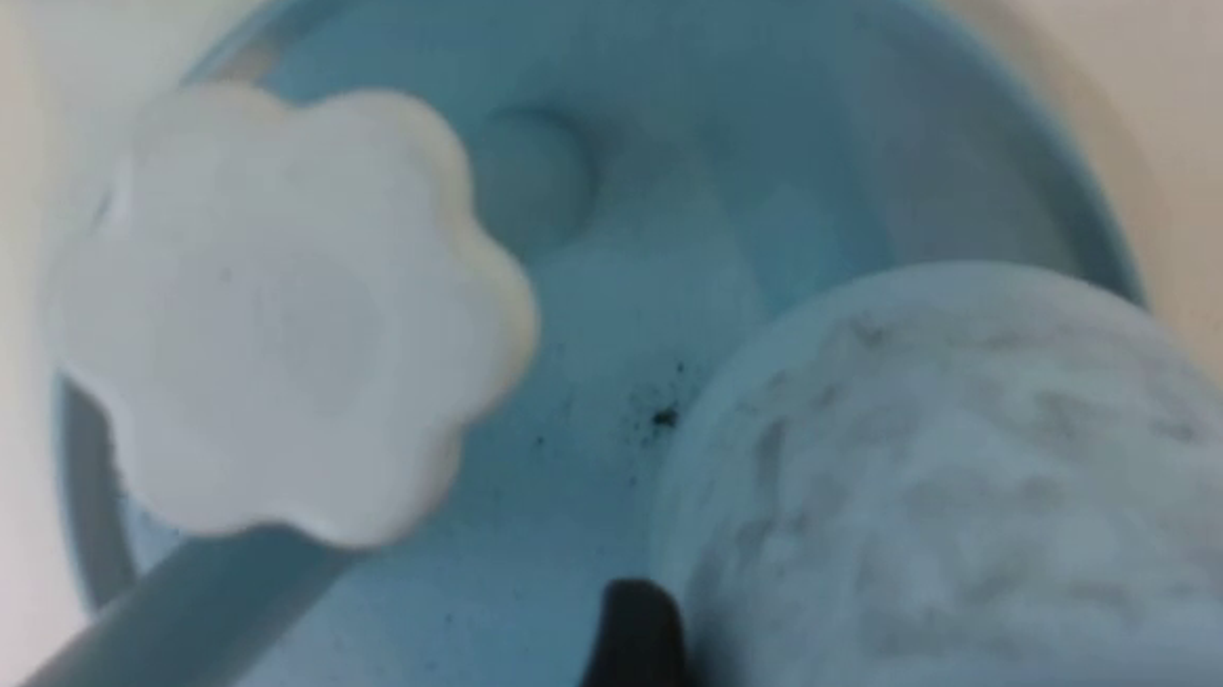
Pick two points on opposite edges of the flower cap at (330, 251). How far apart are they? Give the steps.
Real size: about 3.4 cm
Edges: (154, 517), (427, 107)
Size in the image = sqrt((427 - 154)^2 + (517 - 107)^2) = 493 px
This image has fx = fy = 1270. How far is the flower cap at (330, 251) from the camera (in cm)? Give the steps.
Distance from the camera = focal length * real size / size in the image = 1270 * 3.4 / 493 = 8.8 cm
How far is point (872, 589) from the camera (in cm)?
8.7
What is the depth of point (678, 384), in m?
0.22
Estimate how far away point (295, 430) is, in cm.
8.7
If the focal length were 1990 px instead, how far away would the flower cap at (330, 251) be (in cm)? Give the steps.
Distance from the camera = focal length * real size / size in the image = 1990 * 3.4 / 493 = 13.7 cm
